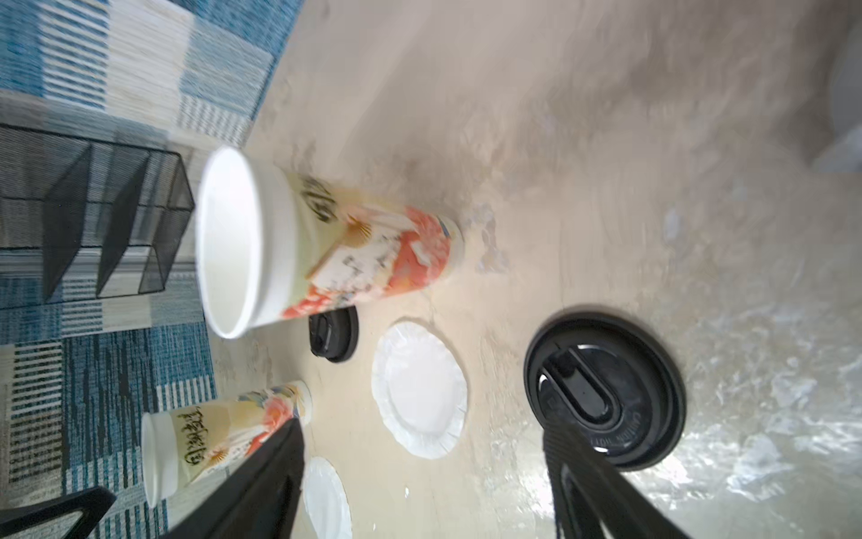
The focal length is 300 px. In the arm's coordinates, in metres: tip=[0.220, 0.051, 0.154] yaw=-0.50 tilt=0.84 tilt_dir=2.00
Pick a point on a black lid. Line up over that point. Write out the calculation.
Black lid: pixel (604, 389)
Spot straight below the gripper: (564, 353)
Gap right in the picture ≈ 0.021 m
Gap up in the picture ≈ -0.016 m
Picture right, in the arm's axes = (cos(yaw), sin(yaw)) = (cos(-0.50), sin(-0.50)) = (0.878, -0.479)
Picture up, in the arm's axes = (-sin(yaw), cos(yaw)) = (0.479, 0.878)
Move = gap right × picture right + gap up × picture up = 0.021 × (0.878, -0.479) + (-0.016) × (0.479, 0.878) = (0.011, -0.024) m
Target = tip + move = (0.220, 0.051) + (0.011, -0.024) = (0.231, 0.027) m
Length of the move = √(0.011² + (-0.024)²) = 0.026 m
Lined up already (within 0.02 m)? 0.026 ≥ 0.02, so no
